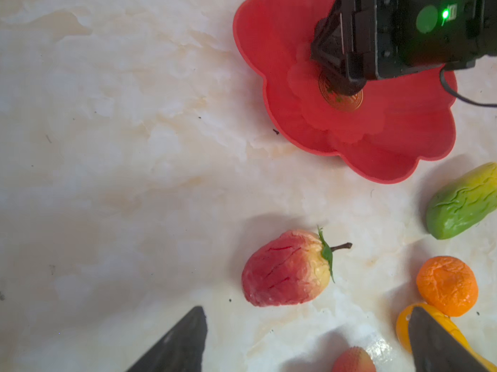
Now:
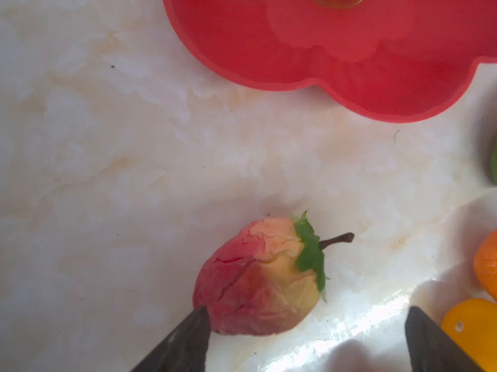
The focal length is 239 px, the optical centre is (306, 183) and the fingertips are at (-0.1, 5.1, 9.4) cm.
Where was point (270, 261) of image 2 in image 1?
[308, 250]
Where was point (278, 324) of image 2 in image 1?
[309, 291]
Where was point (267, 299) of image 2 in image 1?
[305, 274]
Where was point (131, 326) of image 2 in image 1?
[187, 298]
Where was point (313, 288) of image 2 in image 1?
[328, 273]
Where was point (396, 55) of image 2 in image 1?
[374, 144]
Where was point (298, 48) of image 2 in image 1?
[318, 129]
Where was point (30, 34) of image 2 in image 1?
[147, 87]
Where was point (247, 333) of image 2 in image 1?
[285, 299]
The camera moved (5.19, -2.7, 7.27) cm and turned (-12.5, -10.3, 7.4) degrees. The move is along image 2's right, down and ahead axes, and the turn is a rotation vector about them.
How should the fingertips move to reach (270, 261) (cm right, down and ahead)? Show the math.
Same point in image 1: (308, 250)
Lens distortion: small
Corrected for the turn = (308, 250) rotated by (12.5, 10.3, -7.4) degrees = (356, 193)
Shift in x = 356 − 270 = 86 px
Pixels from centre = 356 − 306 = 50 px
Depth = (focal length × move right − pixels from centre × move ahead) ÷ shift = (239 × 5.19 − 50 × 7.27) ÷ 86 = (1240.41 − 363.5) ÷ 86 = 876.91 ÷ 86 = 10.2 cm
Right of the camera ≈ -1.5 cm
Down from the camera ≈ 3.1 cm
From the fingertips = (right, down, depth) − fingertips = (-1.5, 3.1, 10.2) − (-0.1, 5.1, 9.4) = (-1.4, -2.0, 0.8) cm
Would closing now pinch that exact spot? no
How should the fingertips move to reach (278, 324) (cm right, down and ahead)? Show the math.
Same point in image 1: (309, 291)
Lens distortion: small
Corrected for the turn = (309, 291) rotated by (12.5, 10.3, -7.4) degrees = (361, 231)
Shift in y = 231 − 324 = -93 px
Pixels from centre = 231 − 183 = 48 px
Depth = (focal length × move down − pixels from centre × move ahead) ÷ shift = (239 × (-2.7) − 48 × 7.27) ÷ (-93) = (-645.3 − 348.96) ÷ (-93) = -994.26 ÷ (-93) = 10.7 cm
Right of the camera ≈ -1.2 cm
Down from the camera ≈ 5.9 cm
From the fingertips = (right, down, depth) − fingertips = (-1.2, 5.9, 10.7) − (-0.1, 5.1, 9.4) = (-1.1, 0.8, 1.3) cm
Would closing now pinch that exact spot? maybe
